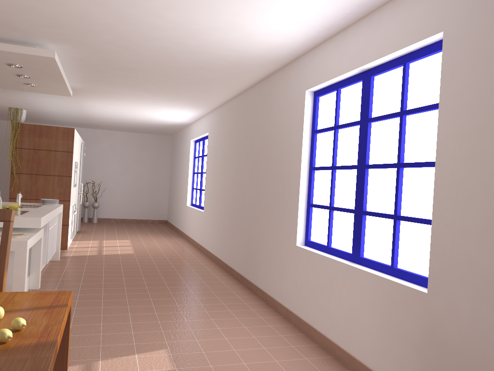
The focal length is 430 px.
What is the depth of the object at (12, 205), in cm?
482.4
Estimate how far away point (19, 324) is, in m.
1.33
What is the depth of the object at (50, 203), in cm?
597.9
